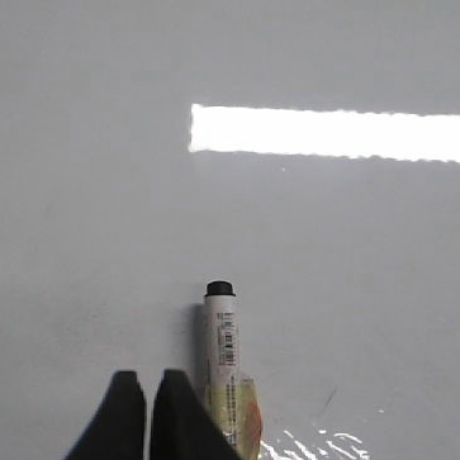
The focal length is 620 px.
**The gripper needs to line up with the white marker at x=219, y=300; what side-to-side move does that take?**
3.6 centimeters right.

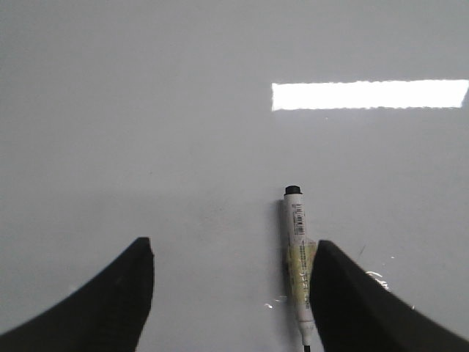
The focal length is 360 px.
**The gripper needs to line up with the marker at x=302, y=248; what side-to-side move does that take?**
5.7 centimeters right.

